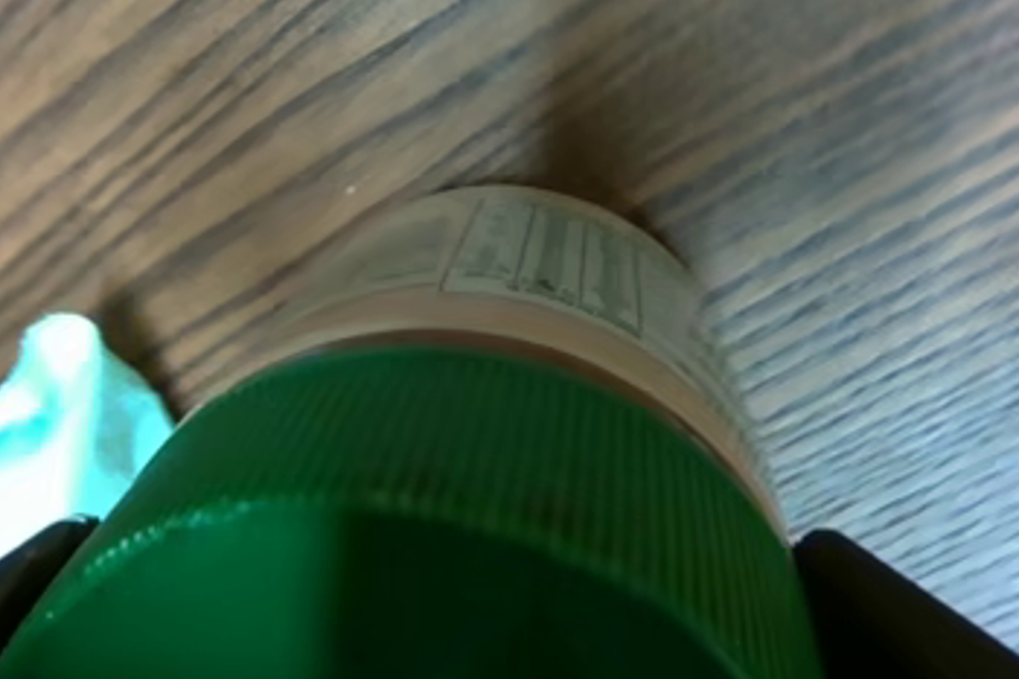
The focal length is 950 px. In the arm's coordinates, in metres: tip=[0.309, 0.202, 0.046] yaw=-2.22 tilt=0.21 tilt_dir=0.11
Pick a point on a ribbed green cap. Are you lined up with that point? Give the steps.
Ribbed green cap: at (423, 558)
Going straight down, the gripper lands at: (504, 362)
Offset right in the picture ~ 0.003 m
Offset up in the picture ~ 0.022 m (measured parallel to the ground, though from here the point appears below the landing spot)
Picture right, in the arm's axes = (cos(yaw), sin(yaw)) = (cos(-2.22), sin(-2.22)) = (-0.605, -0.797)
Picture up, in the arm's axes = (-sin(yaw), cos(yaw)) = (0.797, -0.605)
Move = offset right * picture right + offset up * picture up = 0.003 * (-0.605, -0.797) + 0.022 * (0.797, -0.605) = (0.016, -0.016) m
New position = tip + move = (0.309, 0.202) + (0.016, -0.016) = (0.325, 0.186) m
Distance to move = sqrt(0.016**2 + (-0.016)**2) = 0.023 m
Lined up (within 0.02 m)? 0.023 >= 0.02, so no
